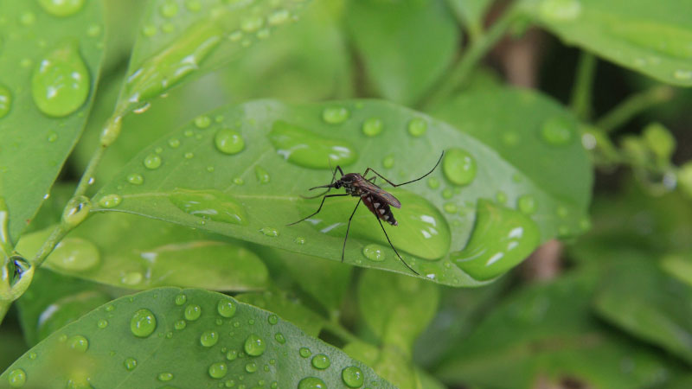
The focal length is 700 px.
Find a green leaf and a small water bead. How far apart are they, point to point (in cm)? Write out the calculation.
Green leaf: at (281, 184), depth ≈ 4.3 cm
Small water bead: at (60, 81), depth ≈ 4.4 cm
Gap across the image ≈ 1.5 cm
Depth gap = 4.4 - 4.3 = 0.1 cm
Straight-line distance = √(gap across the image² + depth gap²) = √(1.5² + 0.1²) = 1.5 cm
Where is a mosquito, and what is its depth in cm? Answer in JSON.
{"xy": [368, 198], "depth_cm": 4.8}
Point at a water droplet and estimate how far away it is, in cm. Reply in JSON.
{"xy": [310, 147], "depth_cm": 4.5}
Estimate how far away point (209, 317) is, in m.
0.038
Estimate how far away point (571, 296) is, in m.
0.061
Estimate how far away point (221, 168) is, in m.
0.043
